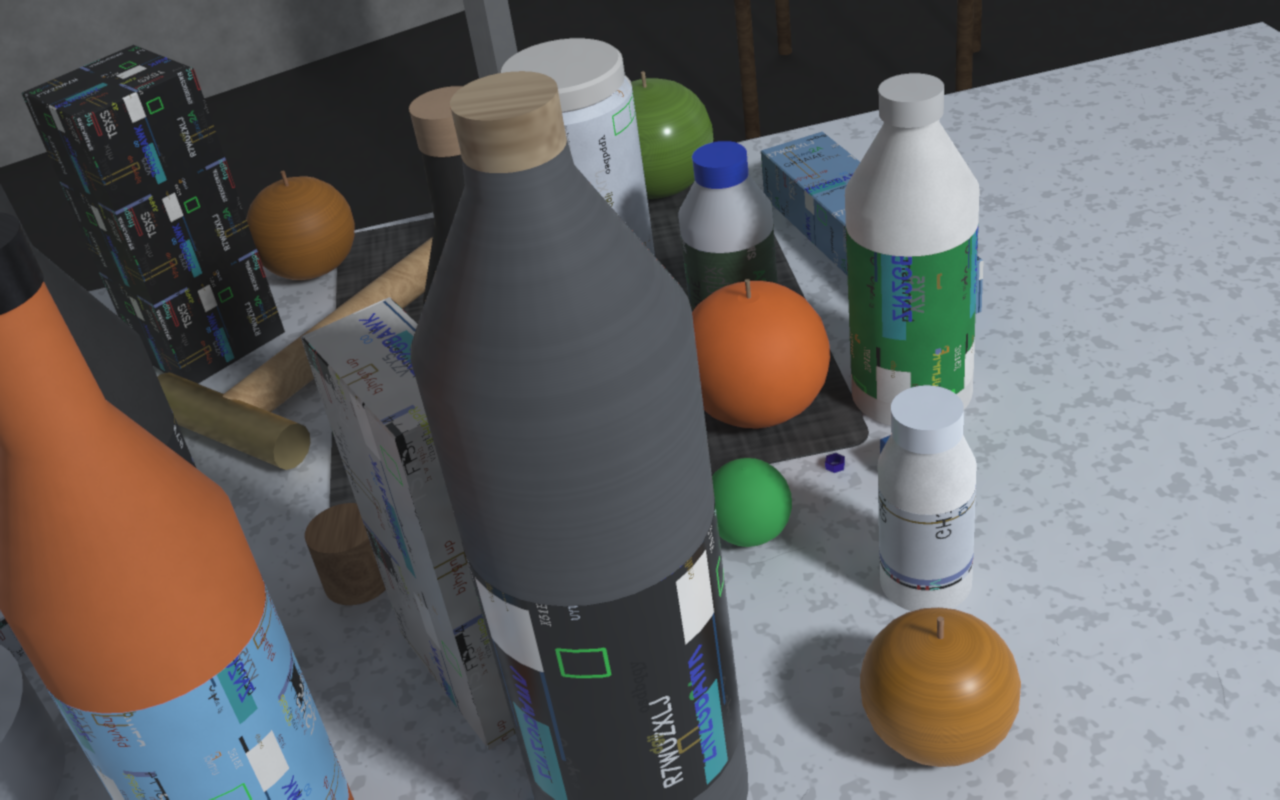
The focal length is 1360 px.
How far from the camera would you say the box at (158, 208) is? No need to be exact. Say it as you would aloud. seventy-seven centimetres
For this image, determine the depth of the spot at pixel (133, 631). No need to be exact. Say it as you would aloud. forty-one centimetres
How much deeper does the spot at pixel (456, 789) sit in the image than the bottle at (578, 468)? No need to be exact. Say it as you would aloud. seventeen centimetres
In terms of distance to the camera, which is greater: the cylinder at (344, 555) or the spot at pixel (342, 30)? the spot at pixel (342, 30)
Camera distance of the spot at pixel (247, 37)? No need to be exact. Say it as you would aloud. two hundred ninety-nine centimetres
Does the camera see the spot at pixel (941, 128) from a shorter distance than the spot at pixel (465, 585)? no
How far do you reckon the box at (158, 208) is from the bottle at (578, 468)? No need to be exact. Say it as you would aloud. forty-seven centimetres
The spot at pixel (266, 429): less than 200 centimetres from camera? yes
